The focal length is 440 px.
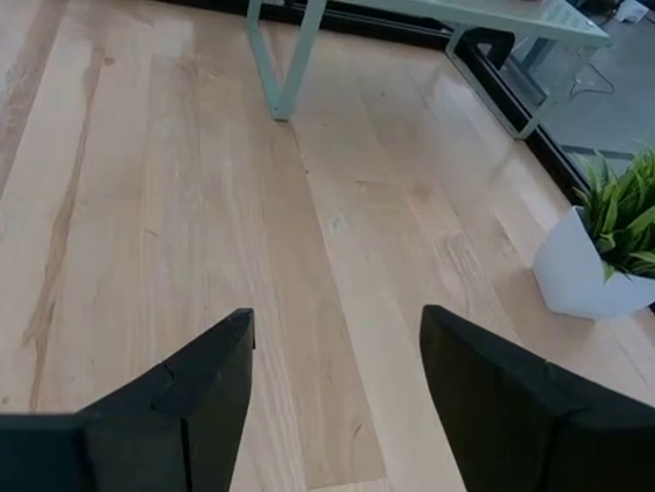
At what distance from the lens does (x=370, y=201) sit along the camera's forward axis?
0.40 meters

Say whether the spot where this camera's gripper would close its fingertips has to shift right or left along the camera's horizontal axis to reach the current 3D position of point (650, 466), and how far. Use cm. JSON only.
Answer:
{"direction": "right", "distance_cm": 3.2}

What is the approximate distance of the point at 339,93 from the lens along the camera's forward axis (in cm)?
51.0

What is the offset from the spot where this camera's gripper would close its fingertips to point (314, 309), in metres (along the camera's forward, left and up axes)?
(0.198, 0.011, -0.025)

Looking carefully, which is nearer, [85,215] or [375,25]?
[85,215]

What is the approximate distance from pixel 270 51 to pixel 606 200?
0.39m

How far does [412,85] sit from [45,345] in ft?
1.66

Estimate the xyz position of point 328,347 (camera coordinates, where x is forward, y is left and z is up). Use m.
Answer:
(0.292, 0.000, -0.067)

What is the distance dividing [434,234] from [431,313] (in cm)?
30.6

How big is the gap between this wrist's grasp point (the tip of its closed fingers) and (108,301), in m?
0.21

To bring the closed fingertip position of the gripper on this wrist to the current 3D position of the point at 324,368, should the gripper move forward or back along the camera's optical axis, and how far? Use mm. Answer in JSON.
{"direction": "forward", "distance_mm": 172}

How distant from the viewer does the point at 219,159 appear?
1.243 feet

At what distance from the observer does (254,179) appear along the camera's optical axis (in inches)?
14.77

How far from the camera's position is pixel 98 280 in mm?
271

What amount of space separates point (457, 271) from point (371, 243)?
0.08m

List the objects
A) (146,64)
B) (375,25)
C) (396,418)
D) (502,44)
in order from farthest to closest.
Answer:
1. (502,44)
2. (375,25)
3. (146,64)
4. (396,418)

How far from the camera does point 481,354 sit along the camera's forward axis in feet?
0.26

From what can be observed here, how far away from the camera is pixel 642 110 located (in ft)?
10.45

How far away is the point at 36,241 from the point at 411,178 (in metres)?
0.33

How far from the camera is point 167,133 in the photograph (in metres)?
0.38

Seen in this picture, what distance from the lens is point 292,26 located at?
58.8cm

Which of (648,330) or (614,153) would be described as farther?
(614,153)

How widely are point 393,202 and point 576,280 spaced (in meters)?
0.16

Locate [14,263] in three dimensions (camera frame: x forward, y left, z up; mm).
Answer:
(260, 197, -11)

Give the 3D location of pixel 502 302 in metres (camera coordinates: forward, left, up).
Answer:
(0.368, -0.141, -0.046)

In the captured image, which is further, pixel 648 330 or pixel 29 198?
pixel 648 330

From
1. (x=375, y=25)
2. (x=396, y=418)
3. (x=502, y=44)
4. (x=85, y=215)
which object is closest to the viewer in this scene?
(x=396, y=418)
